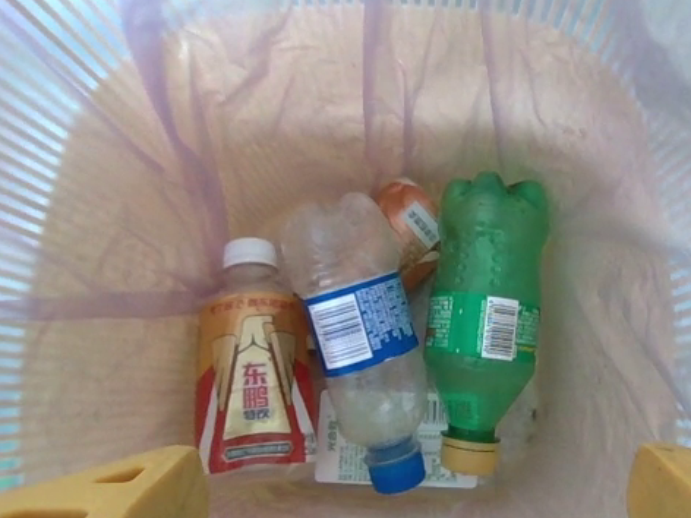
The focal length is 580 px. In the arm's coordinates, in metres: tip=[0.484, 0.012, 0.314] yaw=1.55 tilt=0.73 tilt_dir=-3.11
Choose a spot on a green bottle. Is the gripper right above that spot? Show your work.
Green bottle: at (483, 316)
Spot straight below the gripper: (435, 437)
Offset right in the picture ≈ 0.027 m
Offset up in the picture ≈ 0.061 m
Picture right, in the arm's axes = (cos(yaw), sin(yaw)) = (cos(1.55), sin(1.55)) = (0.021, 1.000)
Picture up, in the arm's axes = (-sin(yaw), cos(yaw)) = (-1.000, 0.021)
Move = offset right × picture right + offset up × picture up = 0.027 × (0.021, 1.000) + 0.061 × (-1.000, 0.021) = (-0.060, 0.028) m
Target = tip + move = (0.484, 0.012) + (-0.060, 0.028) = (0.424, 0.040) m
Length of the move = √((-0.060)² + 0.028²) = 0.066 m
Lined up (within 0.02 m)? 0.066 ≥ 0.02, so no
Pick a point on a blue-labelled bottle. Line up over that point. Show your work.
Blue-labelled bottle: at (362, 338)
Spot straight below the gripper: (435, 437)
Offset right in the picture ≈ -0.035 m
Offset up in the picture ≈ 0.048 m
Picture right, in the arm's axes = (cos(yaw), sin(yaw)) = (cos(1.55), sin(1.55)) = (0.021, 1.000)
Picture up, in the arm's axes = (-sin(yaw), cos(yaw)) = (-1.000, 0.021)
Move = offset right × picture right + offset up × picture up = -0.035 × (0.021, 1.000) + 0.048 × (-1.000, 0.021) = (-0.049, -0.034) m
Target = tip + move = (0.484, 0.012) + (-0.049, -0.034) = (0.435, -0.022) m
Length of the move = √((-0.049)² + (-0.034)²) = 0.060 m
Lined up to begin with (within 0.02 m)? 0.060 ≥ 0.02, so no
